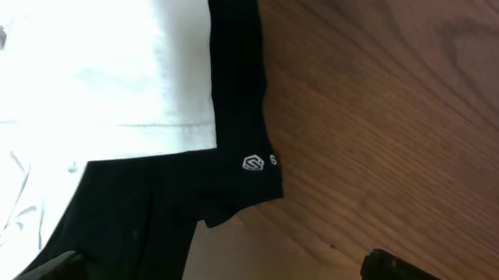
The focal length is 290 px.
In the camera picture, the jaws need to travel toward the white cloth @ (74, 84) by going up.
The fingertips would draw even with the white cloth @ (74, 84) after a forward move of 14.9 centimetres.
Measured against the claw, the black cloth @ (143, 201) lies left.
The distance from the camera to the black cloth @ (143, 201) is 23.7 centimetres.
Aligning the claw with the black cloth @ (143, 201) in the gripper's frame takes 6.7 centimetres left and 6.1 centimetres down.
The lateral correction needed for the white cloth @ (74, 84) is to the left.
